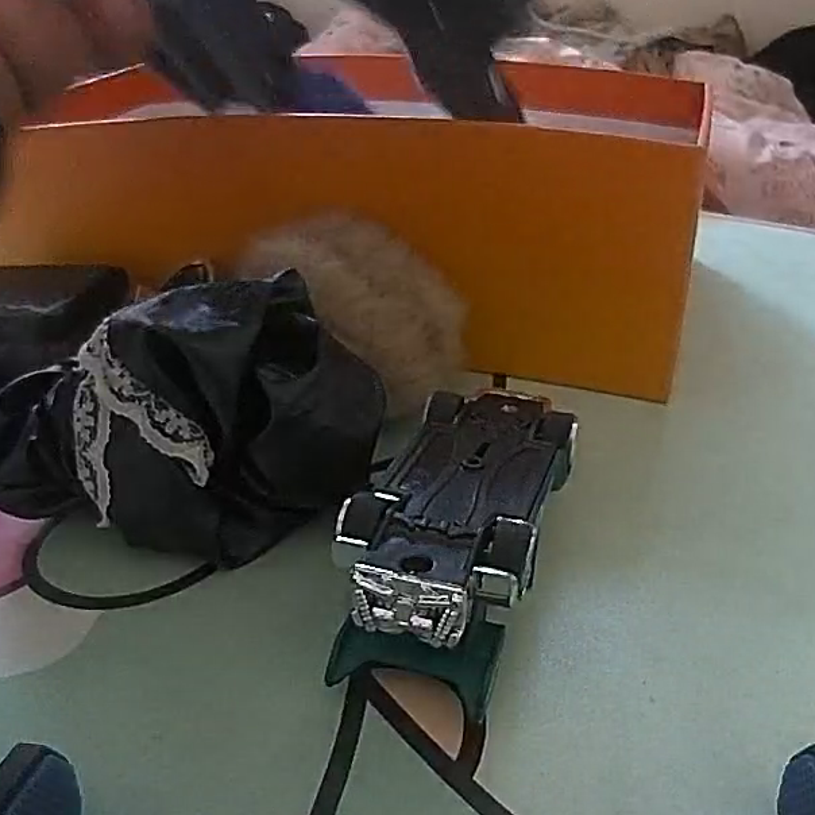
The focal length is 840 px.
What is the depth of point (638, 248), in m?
0.189
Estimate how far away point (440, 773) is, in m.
0.134
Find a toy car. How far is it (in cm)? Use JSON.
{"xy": [433, 544], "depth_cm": 13.7}
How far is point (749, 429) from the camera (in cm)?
21.3
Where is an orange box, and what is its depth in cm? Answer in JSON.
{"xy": [561, 228], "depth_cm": 19.1}
